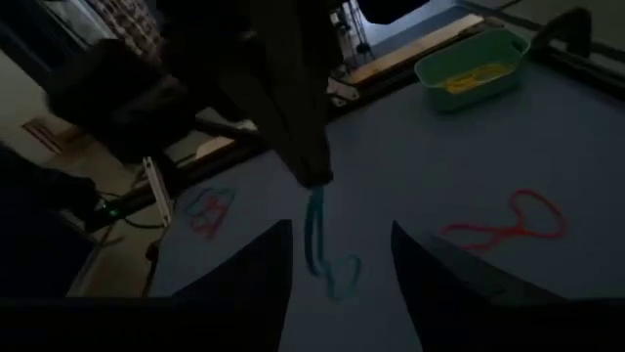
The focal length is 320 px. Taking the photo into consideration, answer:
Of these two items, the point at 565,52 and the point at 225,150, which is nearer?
the point at 565,52

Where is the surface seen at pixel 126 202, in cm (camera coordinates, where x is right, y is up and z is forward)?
(-45.7, -5.9, 76.5)

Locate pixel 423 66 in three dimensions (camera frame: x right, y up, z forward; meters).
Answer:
(0.187, 0.194, 0.545)

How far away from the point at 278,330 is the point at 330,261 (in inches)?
12.81

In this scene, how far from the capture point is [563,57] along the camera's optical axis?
0.476 m

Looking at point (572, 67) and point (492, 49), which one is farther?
point (492, 49)

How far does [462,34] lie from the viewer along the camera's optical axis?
65.9 centimetres

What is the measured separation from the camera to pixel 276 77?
0.119m

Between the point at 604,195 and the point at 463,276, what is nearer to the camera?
the point at 463,276

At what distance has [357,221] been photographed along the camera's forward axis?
17.02 inches

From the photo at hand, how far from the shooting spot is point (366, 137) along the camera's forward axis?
0.560m

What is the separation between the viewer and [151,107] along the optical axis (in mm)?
164

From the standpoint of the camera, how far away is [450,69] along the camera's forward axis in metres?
0.557

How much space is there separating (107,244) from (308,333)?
2544 millimetres

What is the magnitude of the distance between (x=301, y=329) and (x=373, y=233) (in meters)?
0.143

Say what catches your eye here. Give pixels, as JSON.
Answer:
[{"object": "teal rubber band", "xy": [320, 235]}]

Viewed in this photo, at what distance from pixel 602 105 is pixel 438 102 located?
0.201 meters

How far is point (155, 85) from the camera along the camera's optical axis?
0.162m
